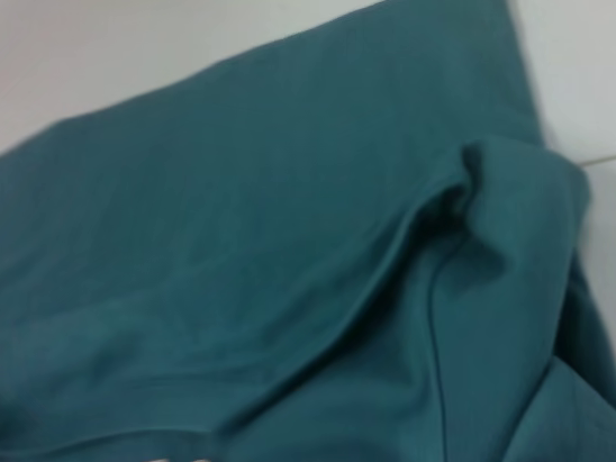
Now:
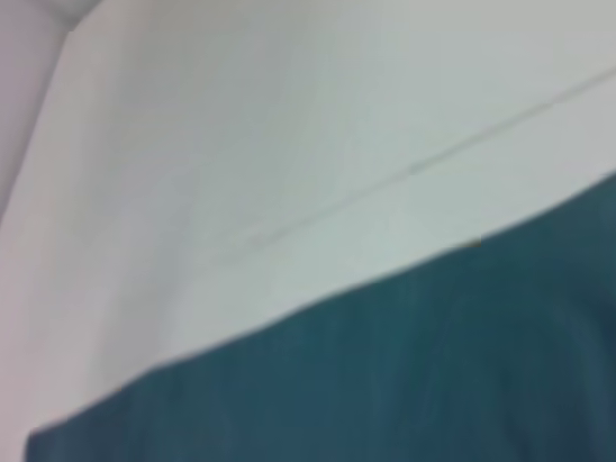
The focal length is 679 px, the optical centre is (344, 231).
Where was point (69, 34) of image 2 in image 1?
out of view
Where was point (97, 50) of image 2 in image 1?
out of view
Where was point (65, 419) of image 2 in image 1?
out of view
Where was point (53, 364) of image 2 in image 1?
out of view
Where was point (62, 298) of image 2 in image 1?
out of view
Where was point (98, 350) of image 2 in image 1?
out of view
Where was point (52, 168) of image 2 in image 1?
out of view
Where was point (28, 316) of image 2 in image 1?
out of view
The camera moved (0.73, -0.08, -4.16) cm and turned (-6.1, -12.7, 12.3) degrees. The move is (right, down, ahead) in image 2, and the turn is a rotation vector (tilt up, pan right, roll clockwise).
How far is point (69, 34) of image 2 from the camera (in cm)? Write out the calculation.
Same point in image 1: out of view, so can't triangulate
Estimated depth: about 109.8 cm
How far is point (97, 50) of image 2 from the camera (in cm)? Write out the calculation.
Same point in image 1: out of view, so can't triangulate
Estimated depth: about 97.0 cm
